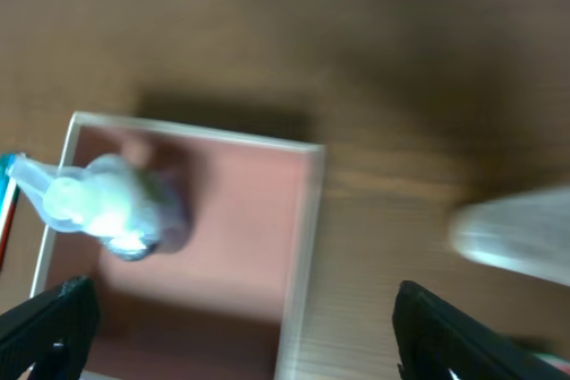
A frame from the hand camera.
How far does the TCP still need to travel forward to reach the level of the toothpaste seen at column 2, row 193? 0.252 meters
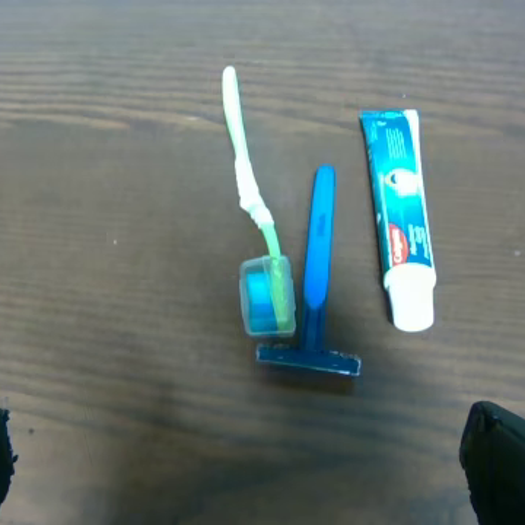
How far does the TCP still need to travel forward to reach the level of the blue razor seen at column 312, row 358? 0.087 meters
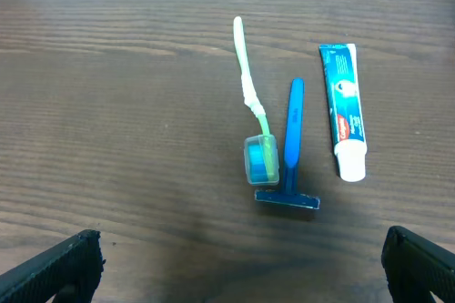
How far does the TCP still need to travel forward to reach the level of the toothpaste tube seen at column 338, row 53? 0.193 meters
